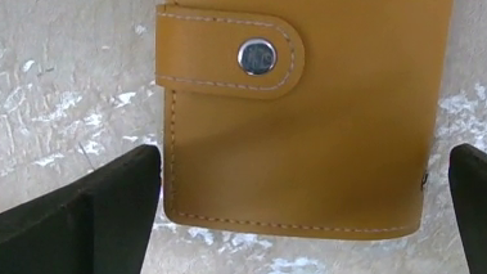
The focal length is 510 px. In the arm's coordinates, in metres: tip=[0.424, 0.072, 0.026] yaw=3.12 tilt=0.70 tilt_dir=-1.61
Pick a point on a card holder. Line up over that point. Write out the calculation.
Card holder: at (303, 18)
Spot straight below the gripper: (303, 155)
Offset right in the picture ≈ 0.000 m
Offset up in the picture ≈ 0.040 m
Picture right, in the arm's axes = (cos(yaw), sin(yaw)) = (cos(3.12), sin(3.12)) = (-1.000, 0.022)
Picture up, in the arm's axes = (-sin(yaw), cos(yaw)) = (-0.022, -1.000)
Move = offset right × picture right + offset up × picture up = 0.000 × (-1.000, 0.022) + 0.040 × (-0.022, -1.000) = (-0.001, -0.040) m
Goal = tip + move = (0.424, 0.072) + (-0.001, -0.040) = (0.423, 0.032) m
Length of the move = √((-0.001)² + (-0.040)²) = 0.040 m
Lined up to begin with (within 0.02 m)? 0.040 ≥ 0.02, so no
